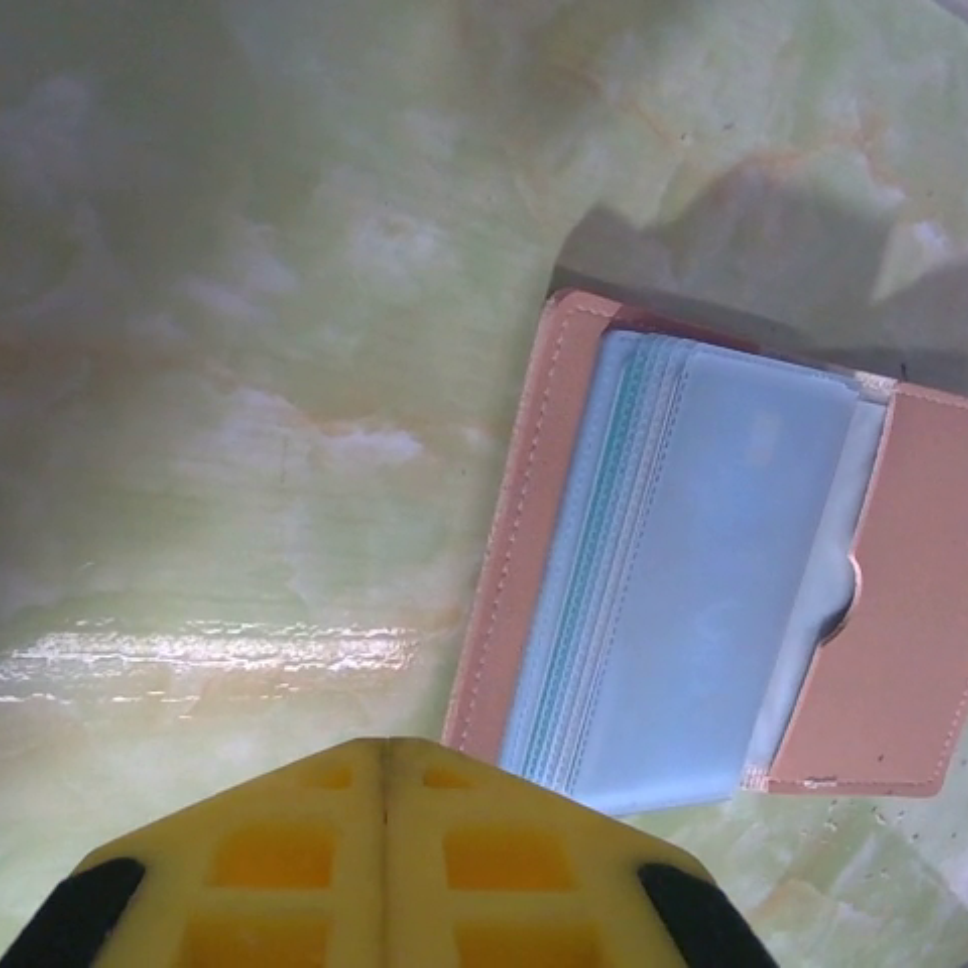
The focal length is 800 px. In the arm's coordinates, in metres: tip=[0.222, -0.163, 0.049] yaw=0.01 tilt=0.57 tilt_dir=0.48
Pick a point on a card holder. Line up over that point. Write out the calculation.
Card holder: at (922, 606)
Spot straight below the gripper: (267, 612)
Offset right in the image ≈ 0.164 m
Offset up in the image ≈ -0.026 m
Image right, in the arm's axes = (cos(yaw), sin(yaw)) = (cos(0.01), sin(0.01)) = (1.000, 0.010)
Image up, in the arm's axes = (-sin(yaw), cos(yaw)) = (-0.010, 1.000)
Move = offset right · image right + offset up · image up = 0.164 · (1.000, 0.010) + (-0.026) · (-0.010, 1.000) = (0.164, -0.024) m
New position = tip + move = (0.222, -0.163) + (0.164, -0.024) = (0.386, -0.187) m
Length of the move = √(0.164² + (-0.024)²) = 0.166 m
Lined up before the move (within 0.02 m)? 0.166 ≥ 0.02, so no
